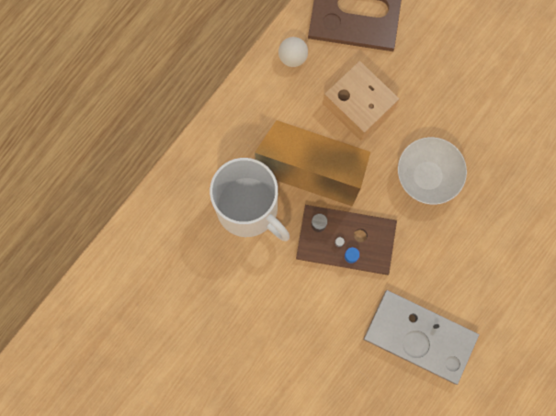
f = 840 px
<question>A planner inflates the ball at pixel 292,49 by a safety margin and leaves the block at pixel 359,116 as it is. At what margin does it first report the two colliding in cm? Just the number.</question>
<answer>6</answer>
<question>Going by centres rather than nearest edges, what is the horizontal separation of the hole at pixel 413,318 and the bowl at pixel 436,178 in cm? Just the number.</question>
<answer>20</answer>
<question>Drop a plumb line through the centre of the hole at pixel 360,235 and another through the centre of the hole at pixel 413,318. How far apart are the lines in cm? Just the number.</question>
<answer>13</answer>
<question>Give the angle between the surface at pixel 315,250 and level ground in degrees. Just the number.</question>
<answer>0</answer>
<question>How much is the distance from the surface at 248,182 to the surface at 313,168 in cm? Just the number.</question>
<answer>14</answer>
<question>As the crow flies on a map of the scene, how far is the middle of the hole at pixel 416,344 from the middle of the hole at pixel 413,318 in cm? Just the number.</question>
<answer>4</answer>
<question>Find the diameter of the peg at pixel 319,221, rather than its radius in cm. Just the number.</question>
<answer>2</answer>
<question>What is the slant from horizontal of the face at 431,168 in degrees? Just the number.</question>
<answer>1</answer>
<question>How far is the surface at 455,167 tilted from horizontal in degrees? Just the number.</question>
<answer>51</answer>
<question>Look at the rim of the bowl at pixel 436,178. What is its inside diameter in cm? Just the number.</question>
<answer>9</answer>
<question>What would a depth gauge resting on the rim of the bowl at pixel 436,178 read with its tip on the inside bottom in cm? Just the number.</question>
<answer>3</answer>
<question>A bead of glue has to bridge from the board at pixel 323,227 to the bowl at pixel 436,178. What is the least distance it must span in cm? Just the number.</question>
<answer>4</answer>
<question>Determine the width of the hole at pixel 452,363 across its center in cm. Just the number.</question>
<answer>2</answer>
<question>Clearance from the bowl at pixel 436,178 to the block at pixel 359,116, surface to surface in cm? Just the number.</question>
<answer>5</answer>
